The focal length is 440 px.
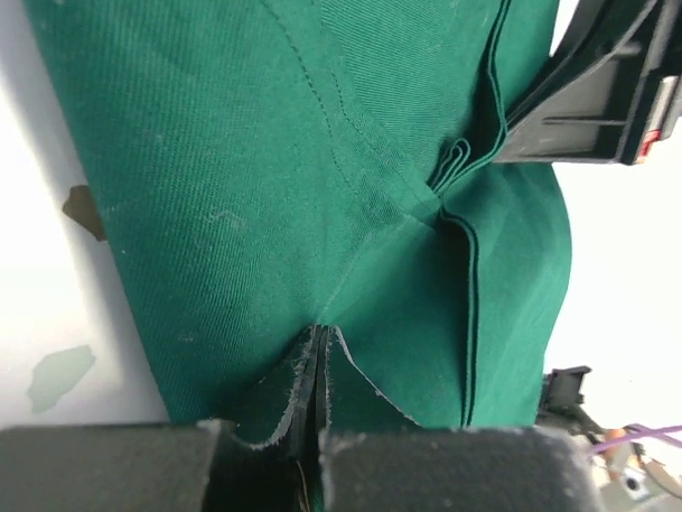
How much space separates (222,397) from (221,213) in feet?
0.151

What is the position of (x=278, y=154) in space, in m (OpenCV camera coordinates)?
(-0.016, -0.026, 0.110)

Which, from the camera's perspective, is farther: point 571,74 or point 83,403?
point 571,74

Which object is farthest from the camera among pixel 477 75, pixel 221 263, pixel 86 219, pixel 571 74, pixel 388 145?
pixel 571 74

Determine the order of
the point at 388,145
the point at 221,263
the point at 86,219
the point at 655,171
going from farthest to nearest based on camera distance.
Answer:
the point at 655,171 → the point at 388,145 → the point at 221,263 → the point at 86,219

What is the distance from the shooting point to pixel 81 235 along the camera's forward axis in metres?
0.075

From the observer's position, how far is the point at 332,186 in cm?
14.0

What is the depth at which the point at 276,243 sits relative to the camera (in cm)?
11.4

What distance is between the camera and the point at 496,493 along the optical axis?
0.030m

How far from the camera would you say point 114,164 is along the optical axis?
0.241 feet

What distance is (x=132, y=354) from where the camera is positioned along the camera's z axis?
91 mm

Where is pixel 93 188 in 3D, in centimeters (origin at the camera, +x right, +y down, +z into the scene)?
(-4.2, -1.1, 7.4)

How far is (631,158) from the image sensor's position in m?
0.252

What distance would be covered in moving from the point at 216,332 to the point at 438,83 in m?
0.146

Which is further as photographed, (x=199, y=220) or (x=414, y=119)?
(x=414, y=119)

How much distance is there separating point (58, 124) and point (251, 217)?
0.145 ft

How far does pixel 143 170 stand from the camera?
0.251ft

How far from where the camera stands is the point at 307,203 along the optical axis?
0.127 metres

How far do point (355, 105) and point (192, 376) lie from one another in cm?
9.7

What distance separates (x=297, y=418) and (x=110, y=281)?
43 mm

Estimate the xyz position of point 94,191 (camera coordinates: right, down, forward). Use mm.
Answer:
(-42, -11, 74)

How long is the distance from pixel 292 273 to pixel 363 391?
0.147 feet

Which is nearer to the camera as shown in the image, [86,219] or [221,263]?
[86,219]
